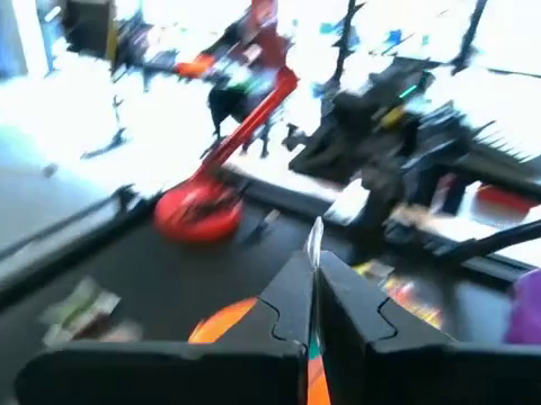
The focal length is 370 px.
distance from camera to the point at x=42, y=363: 0.1 ft
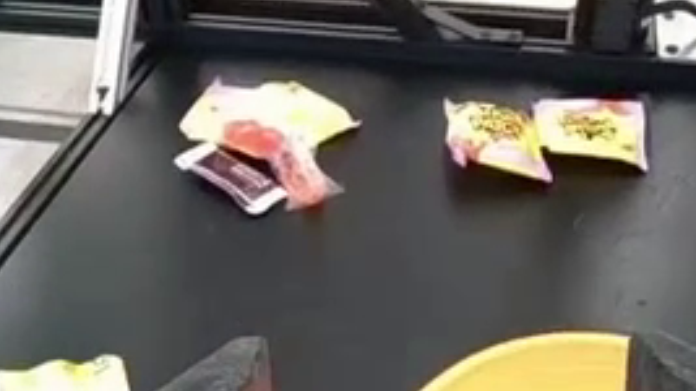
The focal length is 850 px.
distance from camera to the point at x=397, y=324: 1.5 ft
